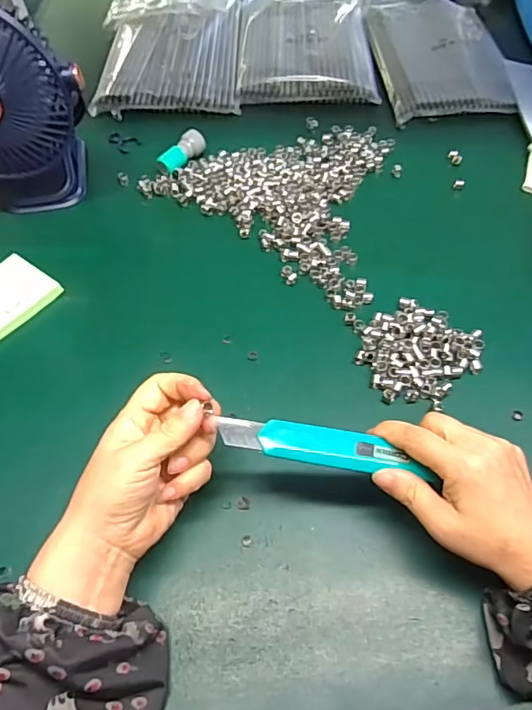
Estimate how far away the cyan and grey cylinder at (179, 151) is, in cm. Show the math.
Opposite edges: (163, 169), (201, 133)
Physical size: about 5.9 cm
Size in pixels = sqrt((201 - 163)^2 + (169 - 133)^2) = 52 px
Focal length: about 490 px
Depth = focal length * physical size / size in pixels = 490 * 5.9 / 52 = 55.6 cm
